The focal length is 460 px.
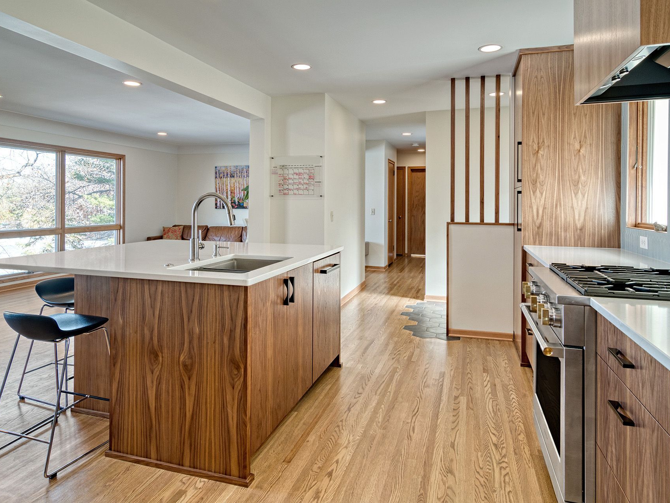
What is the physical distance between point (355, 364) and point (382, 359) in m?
0.23

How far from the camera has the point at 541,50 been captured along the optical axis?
3.03m

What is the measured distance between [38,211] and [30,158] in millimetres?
757

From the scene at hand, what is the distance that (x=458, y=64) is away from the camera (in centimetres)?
388

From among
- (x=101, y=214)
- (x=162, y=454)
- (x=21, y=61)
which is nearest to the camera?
(x=162, y=454)

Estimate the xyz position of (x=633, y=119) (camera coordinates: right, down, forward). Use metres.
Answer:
(1.71, -0.76, 2.67)

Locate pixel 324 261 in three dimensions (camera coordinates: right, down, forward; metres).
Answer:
(-0.07, 0.07, 2.88)

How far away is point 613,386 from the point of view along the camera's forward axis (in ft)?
4.38

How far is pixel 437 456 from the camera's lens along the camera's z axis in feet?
6.92

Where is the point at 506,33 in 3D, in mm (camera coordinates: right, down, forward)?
(1180, -1498, 3183)

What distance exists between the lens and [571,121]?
9.88 feet

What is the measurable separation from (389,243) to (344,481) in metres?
7.53

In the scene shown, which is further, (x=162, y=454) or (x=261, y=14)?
(x=261, y=14)

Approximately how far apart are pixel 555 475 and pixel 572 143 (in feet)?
7.04

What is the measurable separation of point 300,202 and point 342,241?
2.90ft

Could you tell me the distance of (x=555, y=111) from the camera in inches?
120

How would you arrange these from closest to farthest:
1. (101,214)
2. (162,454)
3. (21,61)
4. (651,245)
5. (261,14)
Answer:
(162,454) → (651,245) → (261,14) → (21,61) → (101,214)

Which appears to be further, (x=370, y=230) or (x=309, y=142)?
(x=370, y=230)

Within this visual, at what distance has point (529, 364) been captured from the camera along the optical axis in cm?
329

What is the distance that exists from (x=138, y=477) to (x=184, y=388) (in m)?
0.40

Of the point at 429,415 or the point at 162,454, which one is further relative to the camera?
the point at 429,415

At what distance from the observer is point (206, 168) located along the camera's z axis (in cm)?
931

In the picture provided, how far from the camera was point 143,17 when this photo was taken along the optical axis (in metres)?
2.85
